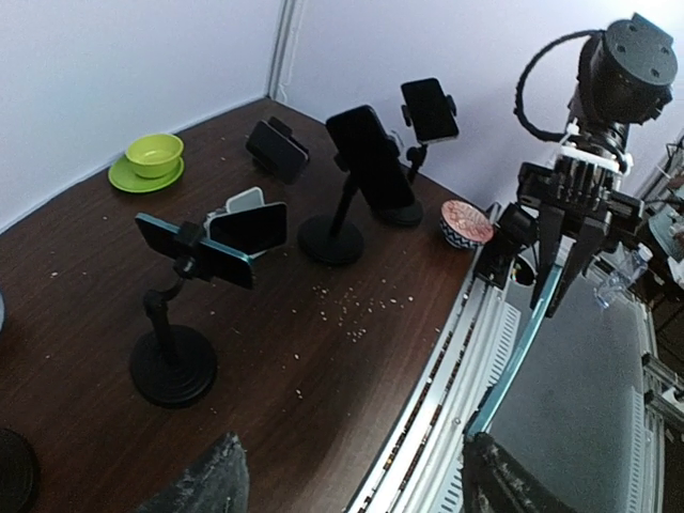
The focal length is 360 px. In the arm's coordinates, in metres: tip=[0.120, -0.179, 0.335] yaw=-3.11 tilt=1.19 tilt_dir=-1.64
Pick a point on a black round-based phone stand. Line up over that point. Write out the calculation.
Black round-based phone stand: at (174, 382)
Spot straight below the gripper: below the image
Error right in the image ≈ -0.142 m
Error up in the image ≈ 0.132 m
Image right, in the arm's axes = (cos(yaw), sin(yaw)) = (cos(-3.11), sin(-3.11)) = (-1.000, -0.032)
Image up, in the arm's axes = (-sin(yaw), cos(yaw)) = (0.032, -1.000)
Move = error right * image right + error up * image up = -0.142 * (-1.000, -0.032) + 0.132 * (0.032, -1.000) = (0.146, -0.127) m
New position = tip + move = (0.120, -0.179) + (0.146, -0.127) = (0.266, -0.306) m
Length of the move = sqrt(0.146^2 + (-0.127)^2) = 0.194 m
Lined up to begin with (within 0.02 m)? 0.194 >= 0.02, so no
